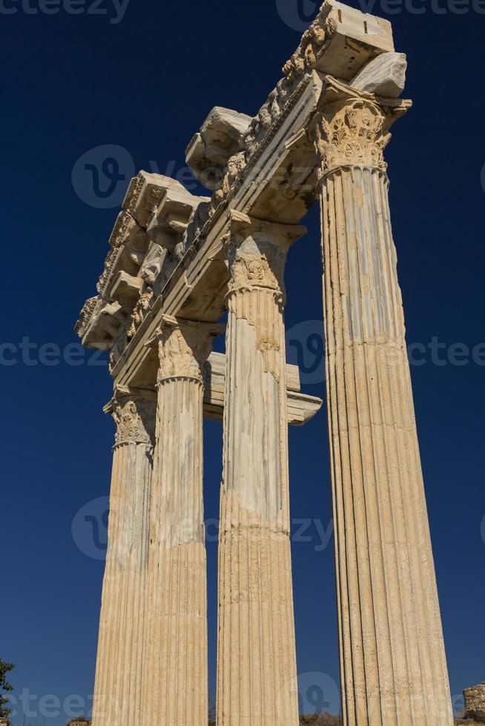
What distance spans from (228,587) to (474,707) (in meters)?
12.7

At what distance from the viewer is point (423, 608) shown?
10.4m

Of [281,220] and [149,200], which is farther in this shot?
[149,200]

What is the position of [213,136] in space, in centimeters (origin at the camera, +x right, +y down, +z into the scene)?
(-70, -543, 1944)

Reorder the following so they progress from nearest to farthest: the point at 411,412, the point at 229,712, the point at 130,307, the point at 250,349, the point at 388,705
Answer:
the point at 388,705
the point at 411,412
the point at 229,712
the point at 250,349
the point at 130,307

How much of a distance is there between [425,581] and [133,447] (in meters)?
15.7

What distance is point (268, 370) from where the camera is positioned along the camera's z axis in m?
16.9

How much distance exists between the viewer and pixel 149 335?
2405cm

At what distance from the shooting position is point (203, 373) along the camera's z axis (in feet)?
73.2

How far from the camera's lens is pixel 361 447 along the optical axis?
38.1 feet

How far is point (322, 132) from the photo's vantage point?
14.6 meters

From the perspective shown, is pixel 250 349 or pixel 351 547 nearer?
pixel 351 547

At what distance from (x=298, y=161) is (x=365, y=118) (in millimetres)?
2449

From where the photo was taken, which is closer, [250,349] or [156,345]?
[250,349]

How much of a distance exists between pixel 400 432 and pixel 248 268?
23.9 ft

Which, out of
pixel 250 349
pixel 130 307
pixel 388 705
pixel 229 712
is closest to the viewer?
pixel 388 705

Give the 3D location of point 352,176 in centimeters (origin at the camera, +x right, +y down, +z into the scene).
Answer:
(186, -315, 1370)

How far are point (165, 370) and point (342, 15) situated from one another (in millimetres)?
10424

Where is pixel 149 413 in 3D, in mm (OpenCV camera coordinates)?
(-2984, 1605, 25984)

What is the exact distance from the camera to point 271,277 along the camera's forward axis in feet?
58.8

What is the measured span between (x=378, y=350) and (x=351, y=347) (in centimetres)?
44

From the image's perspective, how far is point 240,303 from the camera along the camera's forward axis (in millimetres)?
17531

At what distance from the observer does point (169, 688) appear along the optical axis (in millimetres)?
17984
